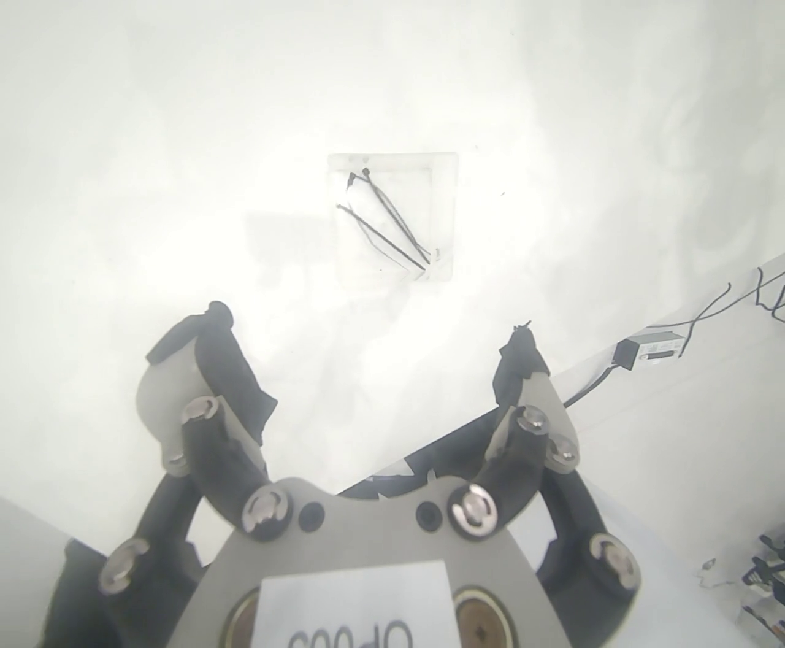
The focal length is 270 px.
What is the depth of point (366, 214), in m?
0.234
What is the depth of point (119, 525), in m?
0.292
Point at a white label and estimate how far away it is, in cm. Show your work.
Pixel: (396, 606)
Opposite edges: (259, 604), (452, 604)
Apparent size = 452 - 259 = 193 px
True size ≈ 3.3 cm
Depth = focal length × true size / apparent size = 270 × 3.3 / 193 = 4.6 cm
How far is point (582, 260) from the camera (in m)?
0.288
